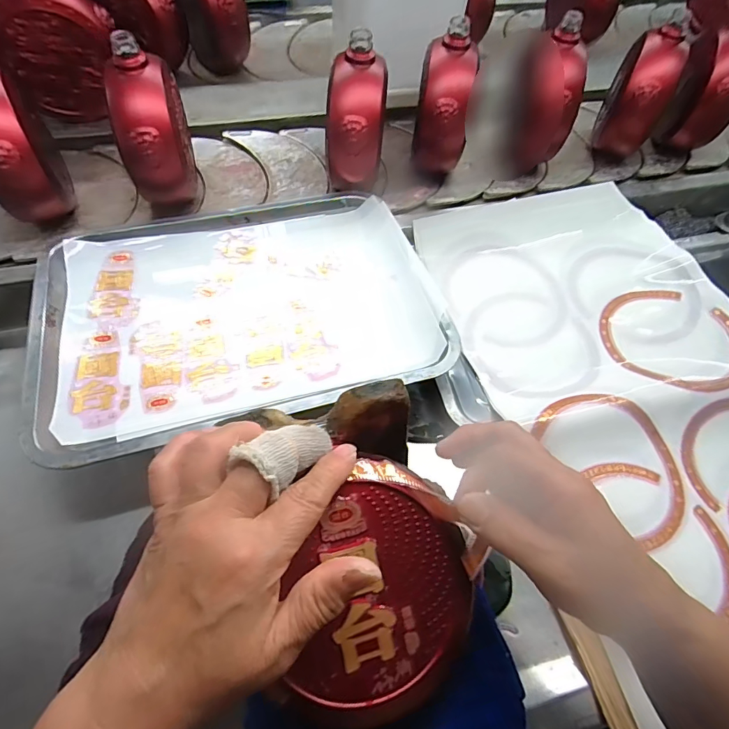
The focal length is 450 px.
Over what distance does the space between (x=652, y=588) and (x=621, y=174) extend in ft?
1.939

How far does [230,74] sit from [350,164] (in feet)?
1.165

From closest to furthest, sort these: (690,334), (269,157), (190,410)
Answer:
(190,410), (690,334), (269,157)

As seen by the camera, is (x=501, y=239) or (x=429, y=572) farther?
(x=501, y=239)

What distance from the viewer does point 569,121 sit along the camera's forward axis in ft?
1.748

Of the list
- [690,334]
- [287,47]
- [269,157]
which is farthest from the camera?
[287,47]

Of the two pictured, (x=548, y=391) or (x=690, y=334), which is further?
(x=690, y=334)

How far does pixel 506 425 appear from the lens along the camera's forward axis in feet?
0.906

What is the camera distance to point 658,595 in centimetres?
21.3

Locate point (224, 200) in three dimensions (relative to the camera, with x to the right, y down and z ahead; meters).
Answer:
(-0.167, -0.196, 0.538)

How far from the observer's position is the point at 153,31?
58.2 cm

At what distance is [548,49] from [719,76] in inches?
9.07

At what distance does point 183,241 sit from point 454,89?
334 mm

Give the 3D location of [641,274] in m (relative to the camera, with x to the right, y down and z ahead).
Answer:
(0.333, -0.109, 0.542)

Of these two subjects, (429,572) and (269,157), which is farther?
(269,157)

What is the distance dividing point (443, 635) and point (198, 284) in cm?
35.8

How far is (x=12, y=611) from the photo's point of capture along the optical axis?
32.2cm

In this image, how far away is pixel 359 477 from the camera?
0.252 meters

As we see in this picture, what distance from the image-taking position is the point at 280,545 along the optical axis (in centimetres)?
19.9

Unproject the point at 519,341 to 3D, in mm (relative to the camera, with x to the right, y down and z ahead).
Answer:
(164, -24, 479)

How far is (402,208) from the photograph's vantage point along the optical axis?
55.3 centimetres

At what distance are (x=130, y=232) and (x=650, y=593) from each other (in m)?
0.514

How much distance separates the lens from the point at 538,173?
1.990ft
